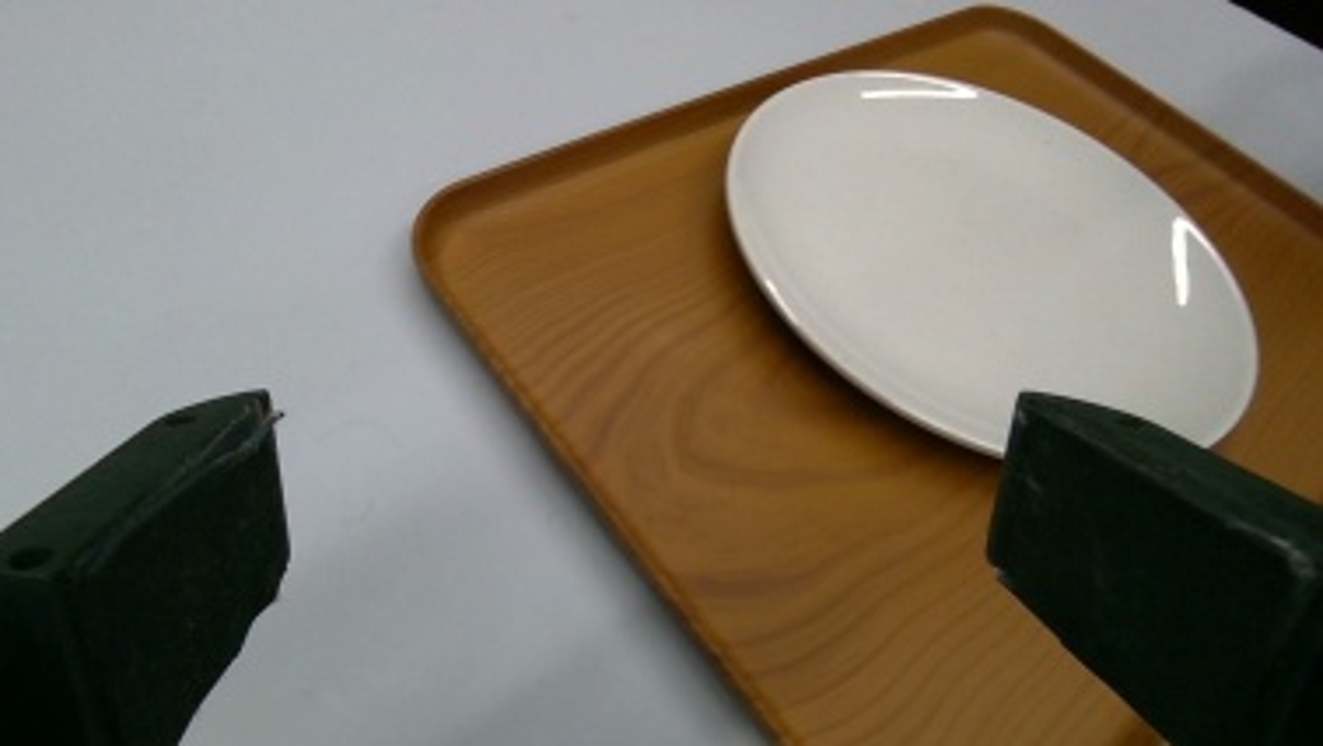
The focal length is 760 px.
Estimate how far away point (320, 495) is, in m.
0.21
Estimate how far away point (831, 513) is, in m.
0.23
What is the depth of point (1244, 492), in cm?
7.1
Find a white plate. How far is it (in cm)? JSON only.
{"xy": [978, 246], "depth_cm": 30.3}
